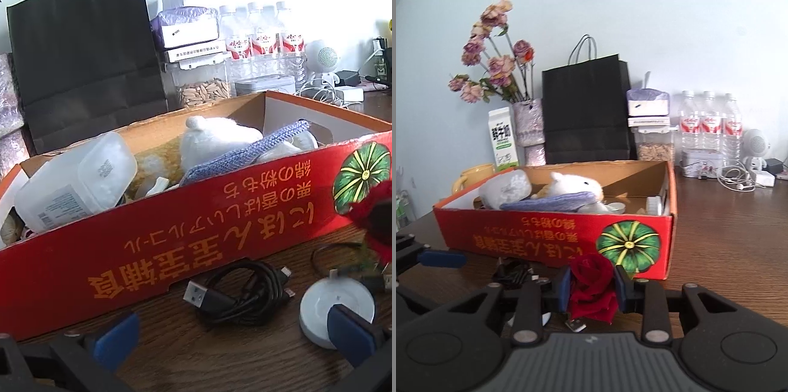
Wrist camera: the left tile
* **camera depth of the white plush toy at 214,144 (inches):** 9.2
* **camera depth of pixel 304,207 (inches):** 8.2
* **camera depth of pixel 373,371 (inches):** 2.5
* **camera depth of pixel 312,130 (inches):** 12.7
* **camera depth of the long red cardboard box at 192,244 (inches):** 7.7
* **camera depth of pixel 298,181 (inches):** 7.8
